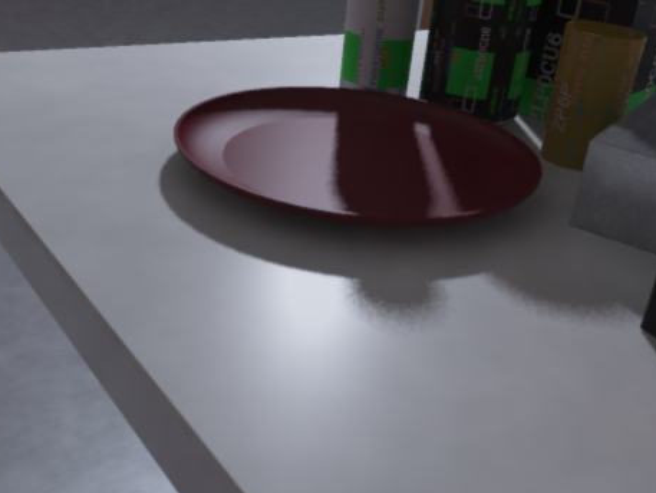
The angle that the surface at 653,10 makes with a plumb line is 0°.
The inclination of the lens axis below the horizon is 27°.
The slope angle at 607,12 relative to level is 90°.
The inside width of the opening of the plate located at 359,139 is 18.7 centimeters.
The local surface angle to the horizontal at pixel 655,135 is 0°.
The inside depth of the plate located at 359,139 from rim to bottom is 1.2 centimeters.
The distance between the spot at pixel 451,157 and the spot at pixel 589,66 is 8.8 centimeters.
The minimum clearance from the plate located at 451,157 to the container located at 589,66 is 2.4 centimeters.
